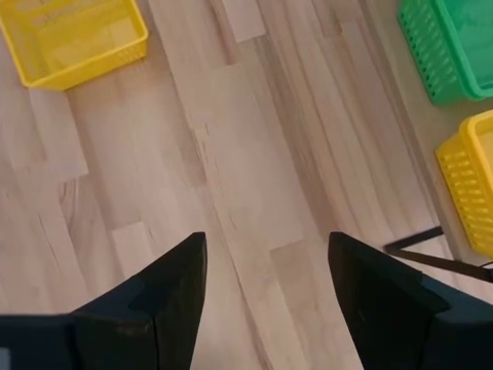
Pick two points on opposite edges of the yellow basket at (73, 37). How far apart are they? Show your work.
Actual size ≈ 15.5 cm
Opposite edges: (8, 45), (146, 45)
Apparent size = 146 - 8 = 138 px
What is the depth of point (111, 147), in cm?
42.4
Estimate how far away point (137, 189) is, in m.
0.420
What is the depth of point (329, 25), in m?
0.440
